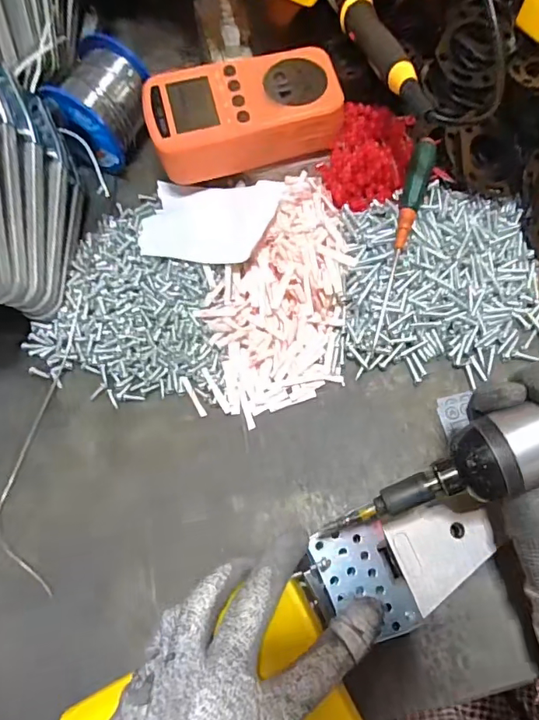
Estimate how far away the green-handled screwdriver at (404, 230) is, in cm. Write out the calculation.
Opposite edges: (429, 136), (374, 352)
True size parallel to the image plane ≈ 15.1 cm
Apparent size = sqrt((429 - 374)^2 + (352 - 136)^2) = 223 px
Focal length ≈ 480 px
Distance from the camera = focal length * true size / apparent size = 480 * 15.1 / 223 = 32.5 cm
